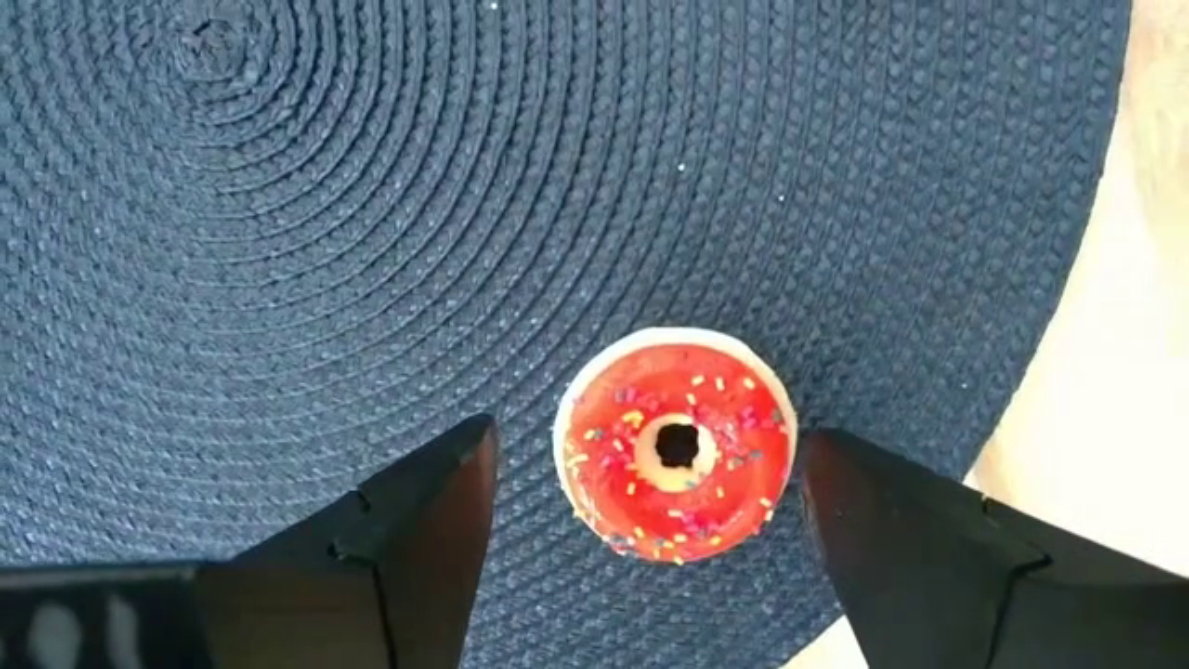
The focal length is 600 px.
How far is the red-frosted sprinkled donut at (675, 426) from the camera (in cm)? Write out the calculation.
Real span ≈ 4.9 cm
Edges: (568, 497), (784, 389)
Span in the image = √((784 - 568)² + (497 - 389)²) = 241 px
Depth = focal length × real span / span in the image = 600 × 4.9 / 241 = 12.2 cm
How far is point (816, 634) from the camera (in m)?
0.142
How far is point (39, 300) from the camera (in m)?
0.142
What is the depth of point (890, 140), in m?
0.128
